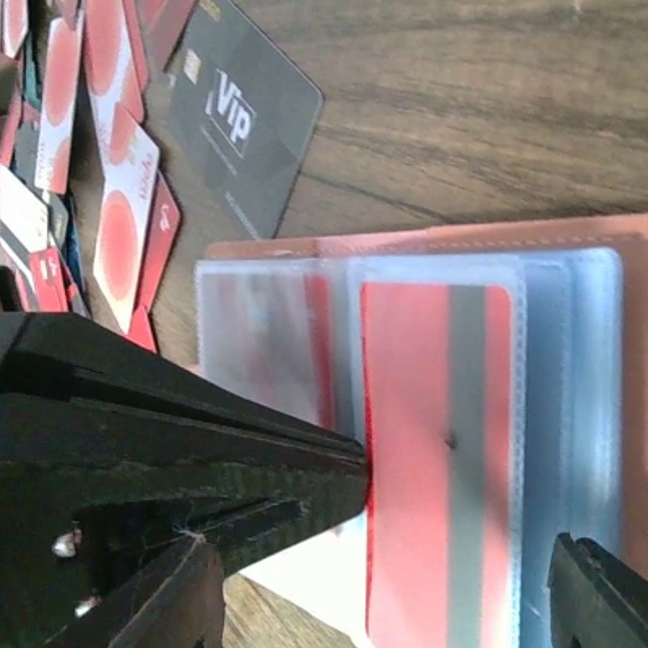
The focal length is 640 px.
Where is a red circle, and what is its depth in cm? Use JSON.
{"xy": [116, 213], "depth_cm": 28.0}
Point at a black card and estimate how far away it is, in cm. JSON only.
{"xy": [246, 108], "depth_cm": 18.9}
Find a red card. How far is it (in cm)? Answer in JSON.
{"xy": [163, 226], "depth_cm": 24.2}
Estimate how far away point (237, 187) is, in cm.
19.7
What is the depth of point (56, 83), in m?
0.32
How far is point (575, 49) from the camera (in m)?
0.10
